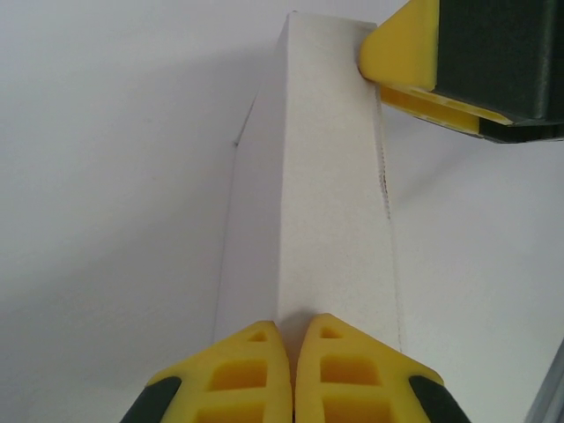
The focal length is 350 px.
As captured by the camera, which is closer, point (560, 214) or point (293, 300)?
point (293, 300)

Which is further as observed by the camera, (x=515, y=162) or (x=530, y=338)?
(x=515, y=162)

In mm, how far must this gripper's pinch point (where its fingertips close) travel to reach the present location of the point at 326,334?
16

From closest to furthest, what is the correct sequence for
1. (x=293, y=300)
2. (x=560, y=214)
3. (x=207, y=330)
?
(x=293, y=300), (x=207, y=330), (x=560, y=214)

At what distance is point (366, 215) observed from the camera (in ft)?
0.349

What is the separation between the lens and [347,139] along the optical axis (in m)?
0.113

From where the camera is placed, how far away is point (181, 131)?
0.206m

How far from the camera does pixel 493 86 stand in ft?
0.310

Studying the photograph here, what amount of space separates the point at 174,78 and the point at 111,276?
129 millimetres

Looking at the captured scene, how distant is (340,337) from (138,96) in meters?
0.186

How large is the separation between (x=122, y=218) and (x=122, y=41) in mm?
119

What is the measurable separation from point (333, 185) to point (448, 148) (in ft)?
0.800

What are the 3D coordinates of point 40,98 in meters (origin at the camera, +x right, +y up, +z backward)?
(-0.126, 0.060, -0.181)

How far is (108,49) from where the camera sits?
0.208 m

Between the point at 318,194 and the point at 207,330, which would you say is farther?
the point at 207,330

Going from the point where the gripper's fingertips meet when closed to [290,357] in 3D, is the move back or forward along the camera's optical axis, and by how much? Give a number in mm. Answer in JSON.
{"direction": "back", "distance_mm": 23}

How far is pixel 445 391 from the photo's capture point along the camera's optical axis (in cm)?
5.8

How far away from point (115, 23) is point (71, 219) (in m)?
0.135

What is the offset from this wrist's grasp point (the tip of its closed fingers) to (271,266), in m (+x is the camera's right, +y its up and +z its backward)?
(-0.004, 0.019, -0.006)

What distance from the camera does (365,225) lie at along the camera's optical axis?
10.5cm

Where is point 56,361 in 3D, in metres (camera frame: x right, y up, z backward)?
(-0.092, -0.062, -0.142)

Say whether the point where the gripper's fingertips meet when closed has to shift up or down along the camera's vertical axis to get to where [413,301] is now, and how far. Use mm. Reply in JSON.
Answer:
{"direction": "down", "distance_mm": 26}

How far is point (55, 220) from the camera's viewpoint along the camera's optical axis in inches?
6.36

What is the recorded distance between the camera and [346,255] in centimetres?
9.9

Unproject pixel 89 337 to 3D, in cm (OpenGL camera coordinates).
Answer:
(-8.2, -5.5, -14.9)

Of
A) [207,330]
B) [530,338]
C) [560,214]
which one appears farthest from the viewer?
[560,214]

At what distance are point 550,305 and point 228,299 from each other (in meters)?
0.286
